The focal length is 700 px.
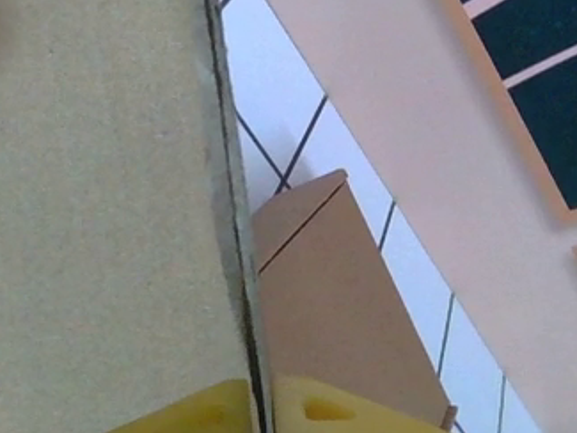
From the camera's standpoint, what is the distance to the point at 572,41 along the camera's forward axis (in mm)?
416

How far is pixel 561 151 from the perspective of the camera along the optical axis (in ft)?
1.53

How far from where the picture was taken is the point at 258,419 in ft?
0.26

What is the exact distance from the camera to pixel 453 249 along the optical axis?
21.53 inches

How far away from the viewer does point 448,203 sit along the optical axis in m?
0.52

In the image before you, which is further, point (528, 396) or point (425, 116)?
point (528, 396)

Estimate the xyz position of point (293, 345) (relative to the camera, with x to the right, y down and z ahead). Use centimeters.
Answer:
(0.2, 5.4, 30.5)

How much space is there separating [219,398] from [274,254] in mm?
227

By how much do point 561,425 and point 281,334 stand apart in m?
0.44

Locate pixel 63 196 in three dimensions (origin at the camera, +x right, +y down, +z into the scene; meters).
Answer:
(-0.053, -0.005, 0.163)

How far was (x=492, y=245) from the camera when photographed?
53.4 cm

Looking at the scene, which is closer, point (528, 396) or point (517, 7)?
point (517, 7)

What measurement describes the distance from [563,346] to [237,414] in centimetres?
55.3

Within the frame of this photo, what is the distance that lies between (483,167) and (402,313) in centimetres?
15.1

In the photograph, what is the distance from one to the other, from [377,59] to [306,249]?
0.18 metres

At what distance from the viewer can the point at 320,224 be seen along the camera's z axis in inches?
13.64

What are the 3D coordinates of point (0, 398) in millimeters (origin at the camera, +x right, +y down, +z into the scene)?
(-64, 40, 155)

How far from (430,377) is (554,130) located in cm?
18.1

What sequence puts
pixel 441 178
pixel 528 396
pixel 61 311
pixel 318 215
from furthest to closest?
pixel 528 396, pixel 441 178, pixel 318 215, pixel 61 311

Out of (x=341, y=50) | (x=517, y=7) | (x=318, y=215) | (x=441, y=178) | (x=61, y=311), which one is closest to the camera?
(x=61, y=311)

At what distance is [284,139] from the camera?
1.418 ft

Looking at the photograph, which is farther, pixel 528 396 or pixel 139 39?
pixel 528 396

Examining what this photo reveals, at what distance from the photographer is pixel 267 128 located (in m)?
0.42
